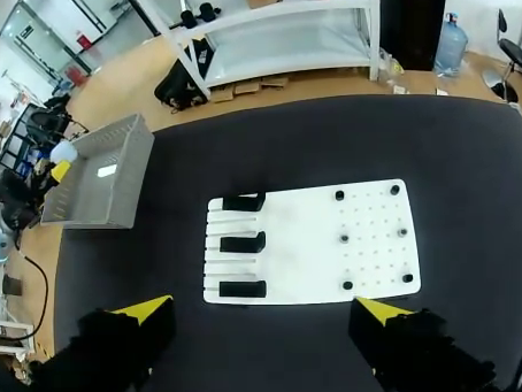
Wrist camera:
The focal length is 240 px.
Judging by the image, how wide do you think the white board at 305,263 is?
15.6 cm.
